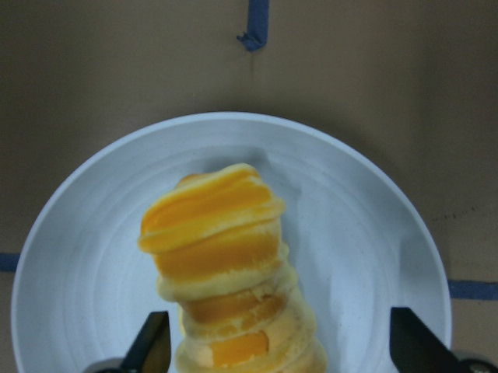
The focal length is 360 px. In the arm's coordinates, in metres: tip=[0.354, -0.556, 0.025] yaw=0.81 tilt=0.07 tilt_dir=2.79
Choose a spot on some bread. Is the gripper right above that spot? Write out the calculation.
Bread: pixel (226, 256)
Spot straight below the gripper: (277, 316)
Offset right in the picture ≈ -0.020 m
Offset up in the picture ≈ 0.032 m
Picture right, in the arm's axes = (cos(yaw), sin(yaw)) = (cos(0.81), sin(0.81)) = (0.689, 0.724)
Picture up, in the arm's axes = (-sin(yaw), cos(yaw)) = (-0.724, 0.689)
Move = offset right × picture right + offset up × picture up = -0.020 × (0.689, 0.724) + 0.032 × (-0.724, 0.689) = (-0.037, 0.008) m
Target = tip + move = (0.354, -0.556) + (-0.037, 0.008) = (0.317, -0.548) m
Distance to move = √((-0.037)² + 0.008²) = 0.038 m
Lined up (within 0.02 m)? 0.038 ≥ 0.02, so no
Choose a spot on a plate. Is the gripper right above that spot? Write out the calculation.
Plate: pixel (366, 225)
Spot straight below the gripper: (277, 316)
Offset right in the picture ≈ 0.045 m
Offset up in the picture ≈ 0.037 m
Picture right, in the arm's axes = (cos(yaw), sin(yaw)) = (cos(0.81), sin(0.81)) = (0.689, 0.724)
Picture up, in the arm's axes = (-sin(yaw), cos(yaw)) = (-0.724, 0.689)
Move = offset right × picture right + offset up × picture up = 0.045 × (0.689, 0.724) + 0.037 × (-0.724, 0.689) = (0.004, 0.058) m
Target = tip + move = (0.354, -0.556) + (0.004, 0.058) = (0.358, -0.498) m
Distance to move = √(0.004² + 0.058²) = 0.058 m
Lined up (within 0.02 m)? 0.058 ≥ 0.02, so no
